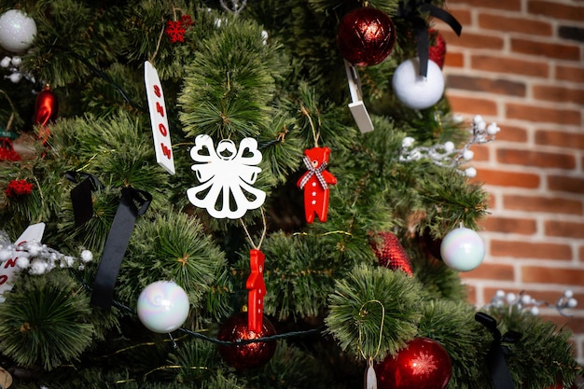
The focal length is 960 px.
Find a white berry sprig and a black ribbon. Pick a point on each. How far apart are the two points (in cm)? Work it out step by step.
White berry sprig: at (450, 148), depth ≈ 115.5 cm
Black ribbon: at (118, 243), depth ≈ 97.1 cm
Offset across the image ≈ 38.2 cm
Depth offset = 115.5 − 97.1 = 18.4 cm
Total distance = √(offset across the image² + depth offset²) = √(38.2² + 18.4²) = 42.4 cm
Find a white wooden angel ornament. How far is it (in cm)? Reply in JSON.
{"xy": [226, 177], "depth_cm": 101.9}
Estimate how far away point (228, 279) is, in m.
1.08
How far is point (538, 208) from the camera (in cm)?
164.6
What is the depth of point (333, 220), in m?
1.10
